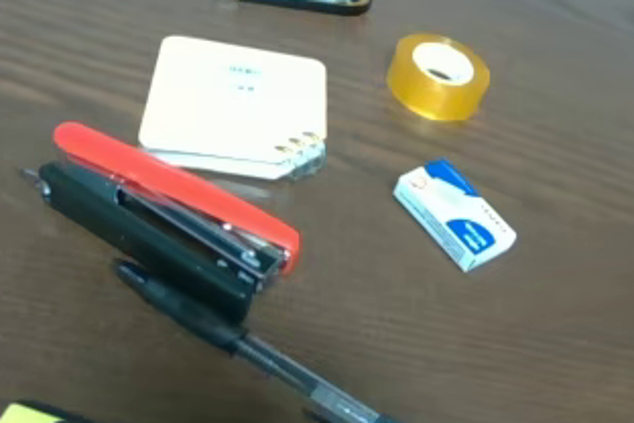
How wide do my fingers need to spread to hold the tape roll at (439, 76)? Answer: Close to 2.0 inches.
Along the viewing direction, how far away is the tape roll at (439, 76)? Answer: Around 14.1 inches.
